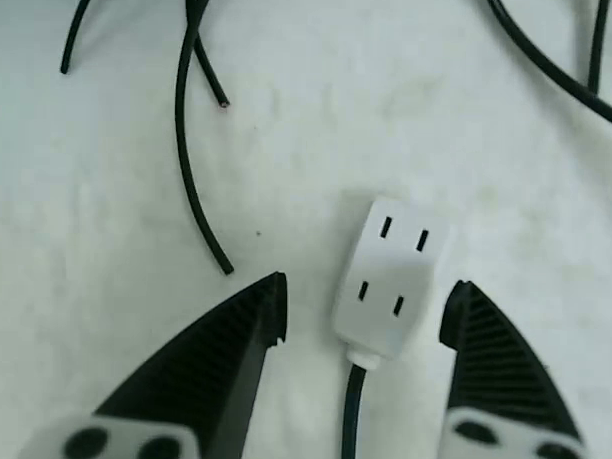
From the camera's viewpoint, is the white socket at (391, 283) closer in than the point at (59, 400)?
yes

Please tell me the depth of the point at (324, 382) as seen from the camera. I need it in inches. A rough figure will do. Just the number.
7

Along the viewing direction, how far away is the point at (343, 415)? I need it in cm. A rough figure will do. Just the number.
17

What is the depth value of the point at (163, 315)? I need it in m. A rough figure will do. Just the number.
0.20

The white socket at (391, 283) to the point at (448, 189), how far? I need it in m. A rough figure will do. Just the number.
0.04

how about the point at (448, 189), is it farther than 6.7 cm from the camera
yes

